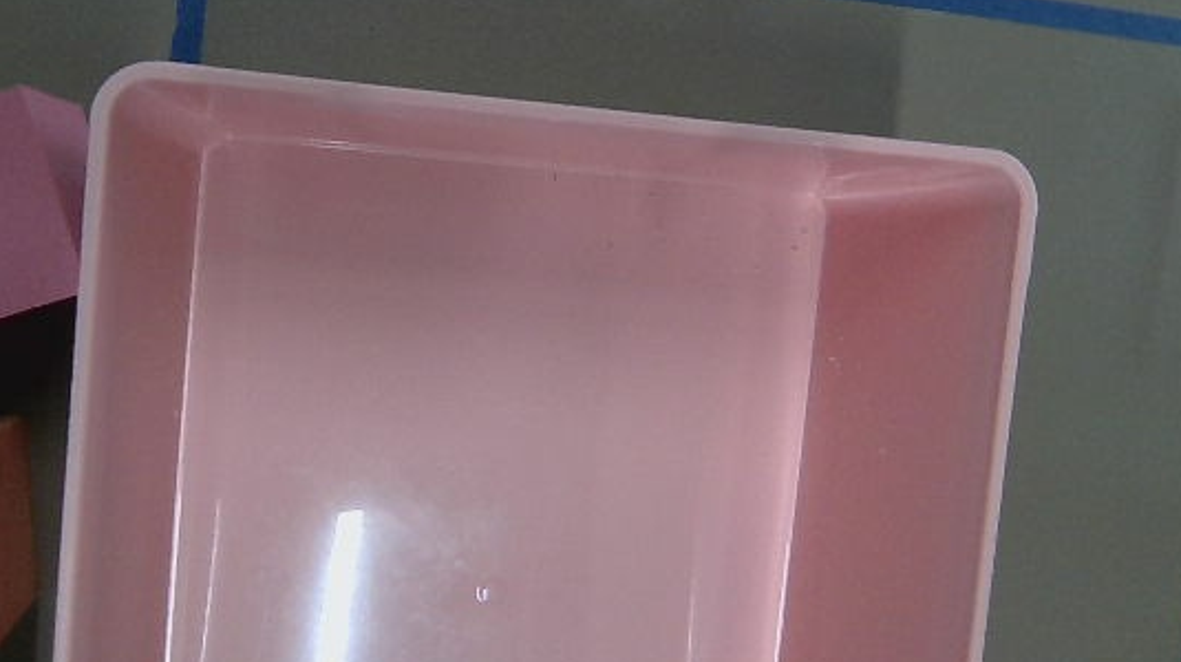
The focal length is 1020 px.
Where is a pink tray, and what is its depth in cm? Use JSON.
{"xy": [537, 451], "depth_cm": 36.6}
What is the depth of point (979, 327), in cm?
29.4
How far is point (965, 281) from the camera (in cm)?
30.1
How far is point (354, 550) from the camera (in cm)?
36.0
